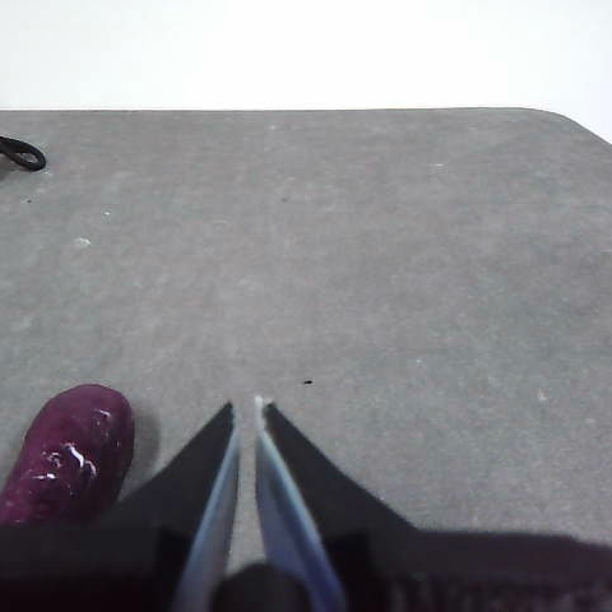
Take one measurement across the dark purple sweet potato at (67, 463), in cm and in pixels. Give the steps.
True size ≈ 4.2 cm
Edge pixels: (23, 444), (119, 486)
Apparent size = sqrt((119 - 23)^2 + (486 - 444)^2) = 105 px
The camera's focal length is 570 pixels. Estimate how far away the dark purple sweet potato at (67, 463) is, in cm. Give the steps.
Distance = focal length * true size / apparent size = 570 * 4.2 / 105 = 22.8 cm
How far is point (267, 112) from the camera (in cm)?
74.6
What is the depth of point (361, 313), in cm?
37.3
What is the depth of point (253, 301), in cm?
38.3
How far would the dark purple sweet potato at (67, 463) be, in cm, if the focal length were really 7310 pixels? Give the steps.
Distance = focal length * true size / apparent size = 7310 * 4.2 / 105 = 292.4 cm
